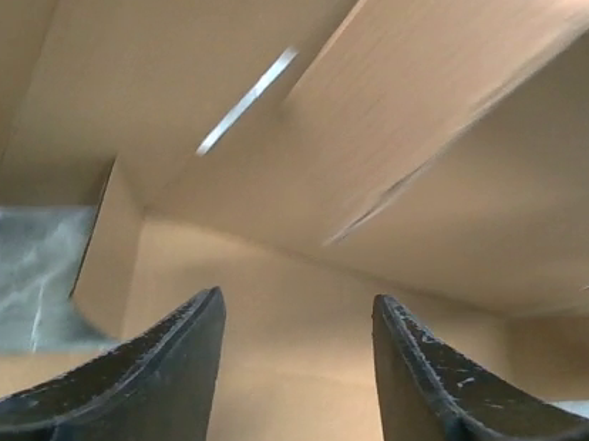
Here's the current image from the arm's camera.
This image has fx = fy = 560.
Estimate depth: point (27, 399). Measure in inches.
3.1 inches

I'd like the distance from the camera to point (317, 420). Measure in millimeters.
267 millimeters

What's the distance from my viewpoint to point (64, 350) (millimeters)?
218 millimeters

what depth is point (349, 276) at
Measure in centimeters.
30.9 centimeters

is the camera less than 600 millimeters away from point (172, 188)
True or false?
true

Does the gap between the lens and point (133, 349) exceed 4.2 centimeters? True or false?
true

